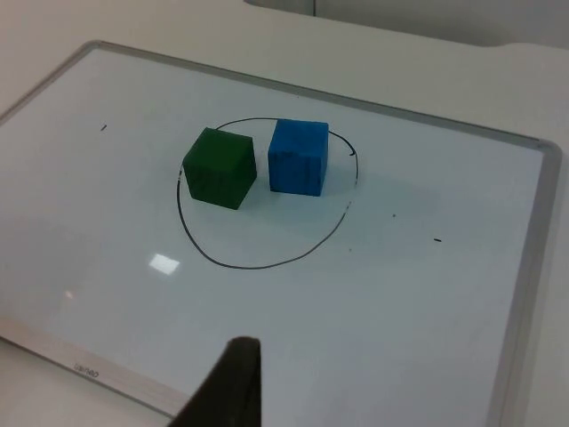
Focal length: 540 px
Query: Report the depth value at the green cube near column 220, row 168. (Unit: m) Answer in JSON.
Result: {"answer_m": 0.474}
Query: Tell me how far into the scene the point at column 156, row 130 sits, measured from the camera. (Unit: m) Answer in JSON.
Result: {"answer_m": 0.594}
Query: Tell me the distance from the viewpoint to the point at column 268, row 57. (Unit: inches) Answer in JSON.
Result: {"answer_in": 27.0}
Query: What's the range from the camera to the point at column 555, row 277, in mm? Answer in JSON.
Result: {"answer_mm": 449}
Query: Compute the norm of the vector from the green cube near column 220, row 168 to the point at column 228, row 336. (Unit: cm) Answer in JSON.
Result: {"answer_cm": 14.7}
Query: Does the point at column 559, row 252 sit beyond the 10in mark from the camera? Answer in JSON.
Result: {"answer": true}
